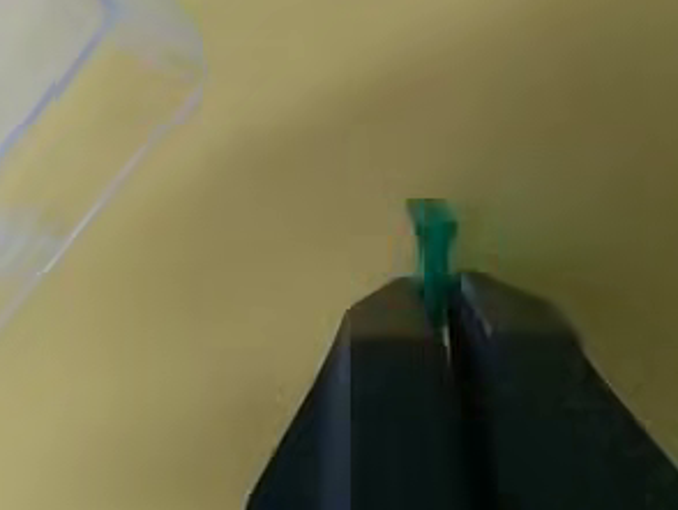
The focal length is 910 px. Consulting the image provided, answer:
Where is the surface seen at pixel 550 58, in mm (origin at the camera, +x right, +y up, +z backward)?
(25, 24, -109)

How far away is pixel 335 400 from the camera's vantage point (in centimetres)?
7.0

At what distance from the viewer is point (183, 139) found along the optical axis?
0.474ft

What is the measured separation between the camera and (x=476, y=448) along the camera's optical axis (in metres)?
0.069

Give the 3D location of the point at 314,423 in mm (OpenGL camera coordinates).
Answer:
(-2, -13, -70)

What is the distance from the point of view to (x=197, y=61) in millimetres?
147

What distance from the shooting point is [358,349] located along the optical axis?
75 millimetres

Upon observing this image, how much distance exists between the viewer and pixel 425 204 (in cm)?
11.2

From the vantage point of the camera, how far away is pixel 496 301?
0.087m

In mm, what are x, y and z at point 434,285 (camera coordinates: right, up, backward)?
(11, -3, -104)

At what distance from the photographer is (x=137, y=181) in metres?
0.148

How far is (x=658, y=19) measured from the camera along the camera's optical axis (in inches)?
4.02
